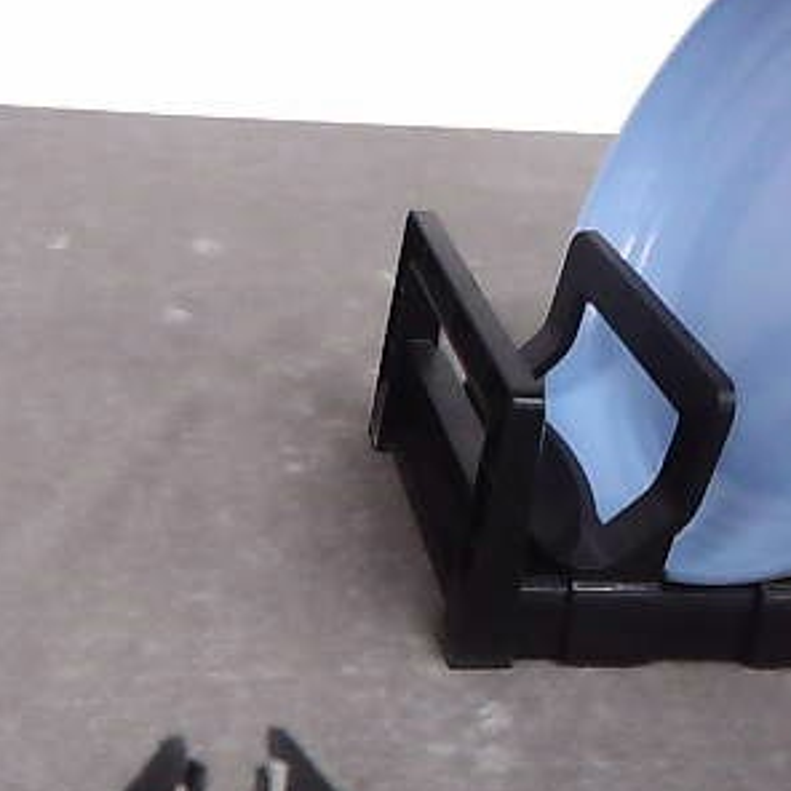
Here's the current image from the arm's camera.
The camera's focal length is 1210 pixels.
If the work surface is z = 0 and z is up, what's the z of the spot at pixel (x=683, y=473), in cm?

5.2cm.

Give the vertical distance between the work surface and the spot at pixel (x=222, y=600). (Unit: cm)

0.0cm.

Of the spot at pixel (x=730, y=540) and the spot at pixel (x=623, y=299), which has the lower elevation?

The spot at pixel (x=730, y=540).

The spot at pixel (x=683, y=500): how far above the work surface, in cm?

4.6cm.

